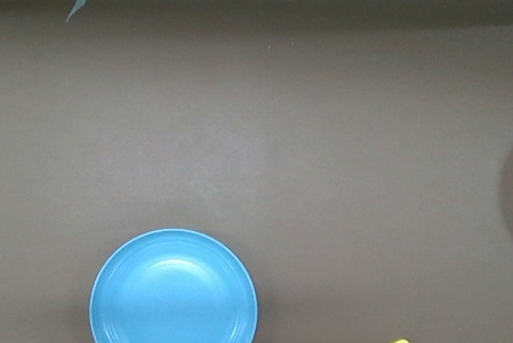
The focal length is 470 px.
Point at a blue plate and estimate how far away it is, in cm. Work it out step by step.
Position in the image: (173, 306)
Endpoints: (90, 311), (256, 311)
Size in the image = 256 - 90 = 166 px
Actual size ~ 19.8 cm
Depth = focal length * actual size / size in the image = 470 * 19.8 / 166 = 56.1 cm
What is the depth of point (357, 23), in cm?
57.0
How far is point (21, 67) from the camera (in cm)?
56.6
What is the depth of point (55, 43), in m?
0.57
